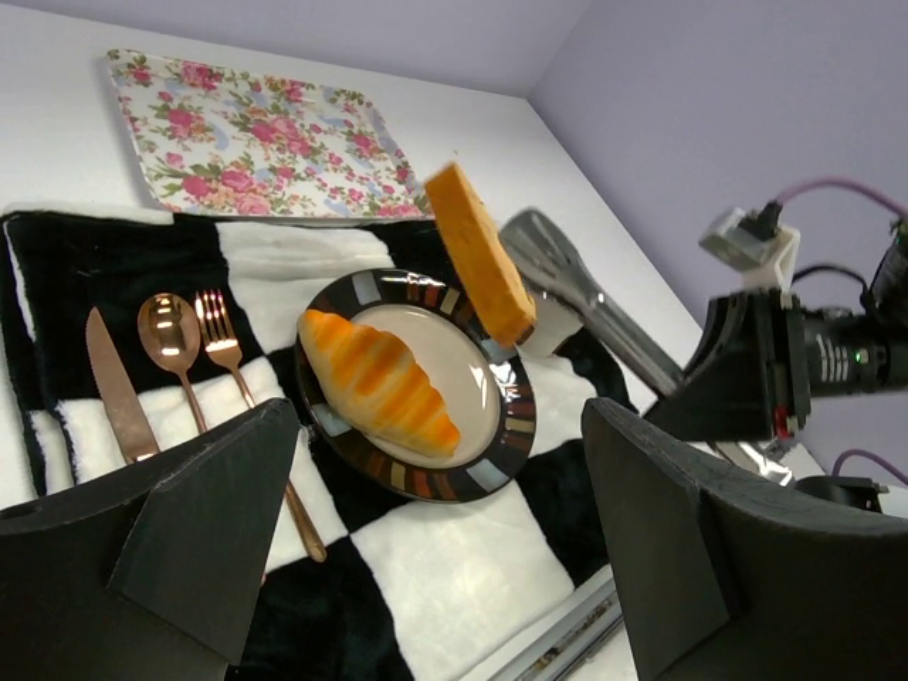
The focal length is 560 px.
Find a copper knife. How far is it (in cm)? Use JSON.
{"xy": [131, 426], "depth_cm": 33.7}
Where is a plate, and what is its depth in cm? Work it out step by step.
Pixel: (229, 141)
Edge pixels: (128, 126), (413, 177)
Apparent size = sqrt((413 - 128)^2 + (177 - 126)^2) = 290 px
Physical size ≈ 29.2 cm
Distance from the camera = focal length * physical size / apparent size = 560 * 29.2 / 290 = 56.4 cm
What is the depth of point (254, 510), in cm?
11.9
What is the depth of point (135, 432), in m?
0.337
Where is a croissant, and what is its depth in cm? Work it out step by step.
Pixel: (373, 382)
Edge pixels: (327, 314), (420, 451)
Apparent size = sqrt((420 - 327)^2 + (451 - 314)^2) = 166 px
Physical size ≈ 12.5 cm
Distance from the camera = focal length * physical size / apparent size = 560 * 12.5 / 166 = 42.2 cm
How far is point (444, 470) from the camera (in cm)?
43.3
